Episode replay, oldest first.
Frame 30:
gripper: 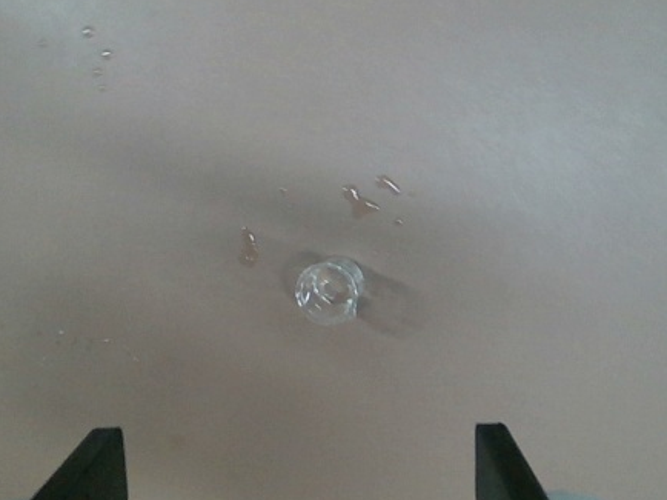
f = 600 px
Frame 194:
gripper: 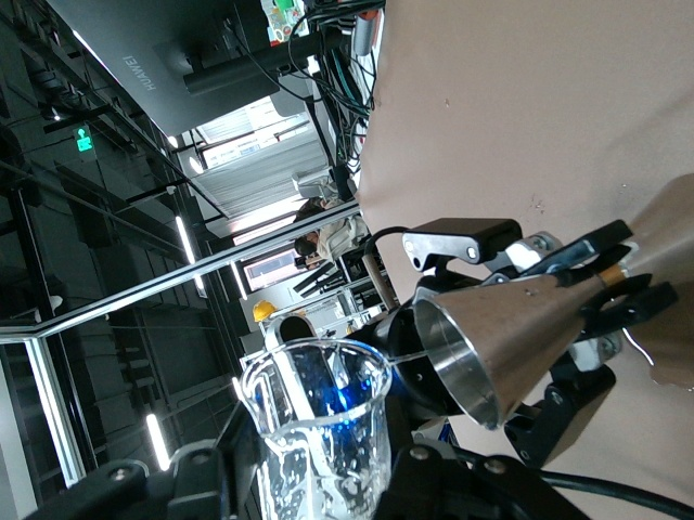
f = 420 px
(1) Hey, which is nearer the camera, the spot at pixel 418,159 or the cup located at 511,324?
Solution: the cup located at 511,324
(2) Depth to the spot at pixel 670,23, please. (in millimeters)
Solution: 211 millimeters
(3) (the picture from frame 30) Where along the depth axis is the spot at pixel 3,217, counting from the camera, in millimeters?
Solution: 597 millimeters
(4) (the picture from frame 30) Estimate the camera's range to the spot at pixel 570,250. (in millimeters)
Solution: 495 millimeters
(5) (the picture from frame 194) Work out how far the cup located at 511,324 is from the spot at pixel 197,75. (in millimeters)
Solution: 853 millimeters
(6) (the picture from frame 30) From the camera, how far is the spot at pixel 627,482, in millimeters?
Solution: 513 millimeters
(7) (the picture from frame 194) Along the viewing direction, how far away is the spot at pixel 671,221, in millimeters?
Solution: 254 millimeters
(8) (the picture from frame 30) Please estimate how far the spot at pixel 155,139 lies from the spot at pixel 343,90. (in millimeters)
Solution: 183 millimeters
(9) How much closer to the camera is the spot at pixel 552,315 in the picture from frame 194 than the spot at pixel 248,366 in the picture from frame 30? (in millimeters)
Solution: 437 millimeters
